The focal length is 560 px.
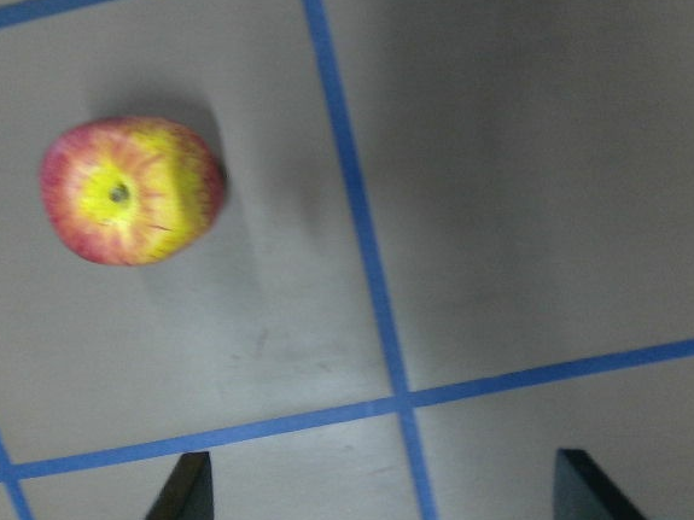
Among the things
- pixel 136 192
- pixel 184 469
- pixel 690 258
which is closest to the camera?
pixel 184 469

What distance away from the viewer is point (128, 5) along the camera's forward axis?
0.882 ft

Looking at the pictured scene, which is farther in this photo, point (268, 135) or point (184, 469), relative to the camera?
point (268, 135)

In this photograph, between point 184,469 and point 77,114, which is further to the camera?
point 77,114

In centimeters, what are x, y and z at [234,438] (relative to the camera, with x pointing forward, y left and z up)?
(32.5, 6.5, -10.4)

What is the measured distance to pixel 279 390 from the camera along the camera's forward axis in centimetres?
31.8

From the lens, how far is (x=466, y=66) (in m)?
0.275

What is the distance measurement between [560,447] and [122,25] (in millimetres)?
327

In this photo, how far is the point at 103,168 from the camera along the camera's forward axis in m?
0.239

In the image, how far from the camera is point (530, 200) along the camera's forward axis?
291 mm

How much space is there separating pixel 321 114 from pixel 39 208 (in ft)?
0.516

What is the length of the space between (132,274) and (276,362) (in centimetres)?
9.2

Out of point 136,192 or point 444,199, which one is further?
point 444,199

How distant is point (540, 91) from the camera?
278 millimetres

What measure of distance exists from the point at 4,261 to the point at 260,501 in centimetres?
19.9

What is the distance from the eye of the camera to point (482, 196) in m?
0.290

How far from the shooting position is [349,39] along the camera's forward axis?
0.892 ft

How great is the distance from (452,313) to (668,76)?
160mm

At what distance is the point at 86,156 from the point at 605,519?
0.229 metres

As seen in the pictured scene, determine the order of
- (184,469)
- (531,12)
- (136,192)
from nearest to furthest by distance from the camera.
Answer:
1. (184,469)
2. (136,192)
3. (531,12)

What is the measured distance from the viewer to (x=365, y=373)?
0.315m

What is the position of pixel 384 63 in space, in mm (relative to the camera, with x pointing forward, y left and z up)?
(275, -18, 97)

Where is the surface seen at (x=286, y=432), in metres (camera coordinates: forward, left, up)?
(0.324, 0.035, -0.100)
